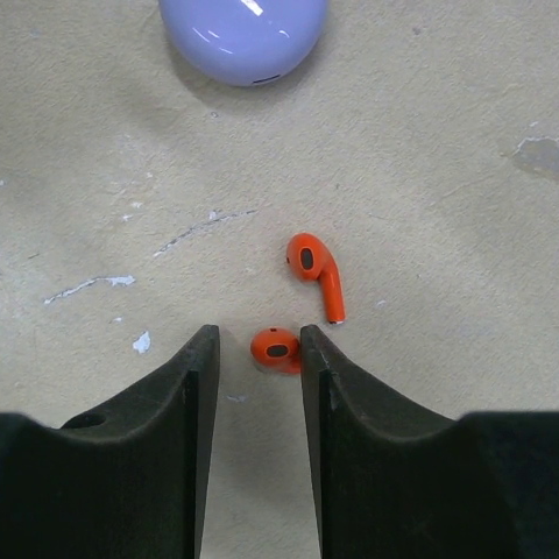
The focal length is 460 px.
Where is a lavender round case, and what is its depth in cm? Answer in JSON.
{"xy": [241, 28], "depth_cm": 12.6}
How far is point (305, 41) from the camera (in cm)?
13.0
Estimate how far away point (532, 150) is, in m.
0.155
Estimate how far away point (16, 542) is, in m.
0.034
